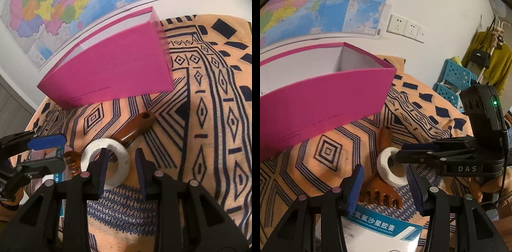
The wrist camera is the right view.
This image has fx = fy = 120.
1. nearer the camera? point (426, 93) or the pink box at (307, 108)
pink box at (307, 108)
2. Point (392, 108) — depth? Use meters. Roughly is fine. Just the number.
0.28
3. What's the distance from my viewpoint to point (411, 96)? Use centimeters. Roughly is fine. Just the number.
35
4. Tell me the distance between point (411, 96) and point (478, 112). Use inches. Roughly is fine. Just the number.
10
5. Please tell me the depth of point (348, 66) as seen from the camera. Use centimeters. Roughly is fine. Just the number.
31
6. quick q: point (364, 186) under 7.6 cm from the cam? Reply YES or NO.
NO
